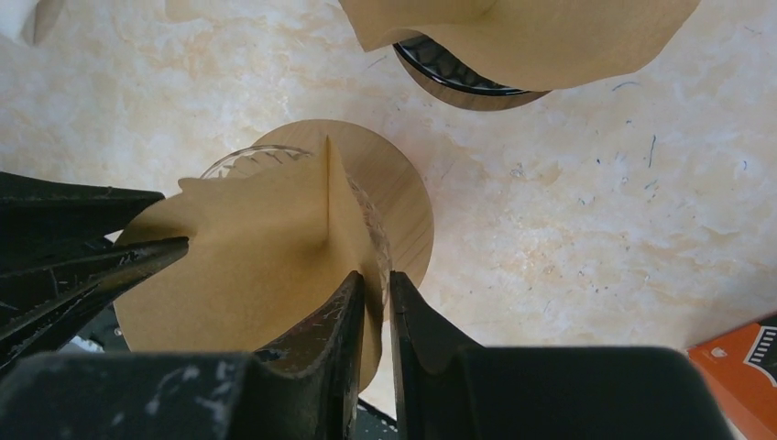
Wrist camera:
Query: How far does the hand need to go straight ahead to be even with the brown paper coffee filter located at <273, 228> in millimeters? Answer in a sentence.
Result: Along the tool axis, the brown paper coffee filter located at <273, 228> sits beyond the tool tip by 30 mm.
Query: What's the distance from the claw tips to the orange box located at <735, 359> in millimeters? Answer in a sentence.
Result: Distance from the claw tips to the orange box is estimated at 317 mm.
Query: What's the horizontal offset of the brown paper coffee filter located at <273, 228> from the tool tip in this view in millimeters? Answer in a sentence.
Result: To be in line with the brown paper coffee filter located at <273, 228>, the fingertips should slide 47 mm left.
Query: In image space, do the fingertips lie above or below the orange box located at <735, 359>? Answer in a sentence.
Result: The fingertips appear above the orange box located at <735, 359> in the picture.
